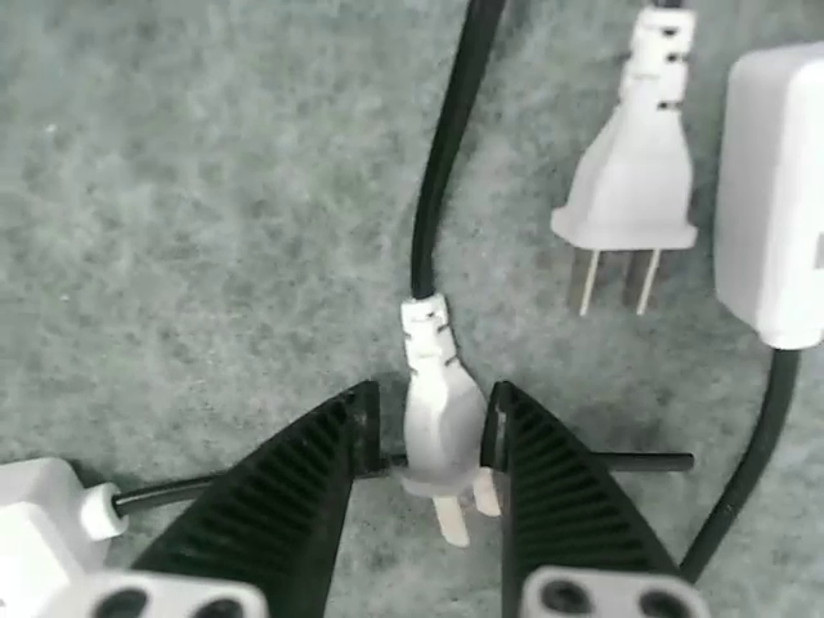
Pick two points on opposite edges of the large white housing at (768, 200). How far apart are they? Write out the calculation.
True size ≈ 5.4 cm
Endpoints: (768, 49), (768, 344)
Size in pixels = 344 − 49 = 295 px
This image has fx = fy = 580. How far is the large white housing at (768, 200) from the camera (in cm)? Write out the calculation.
Distance = focal length × true size ÷ size in pixels = 580 × 5.4 ÷ 295 = 10.6 cm
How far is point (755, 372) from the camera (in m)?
0.136
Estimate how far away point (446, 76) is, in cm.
10.3
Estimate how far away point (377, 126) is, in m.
0.105
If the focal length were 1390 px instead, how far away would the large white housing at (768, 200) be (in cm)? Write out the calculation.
Distance = focal length × true size ÷ size in pixels = 1390 × 5.4 ÷ 295 = 25.4 cm
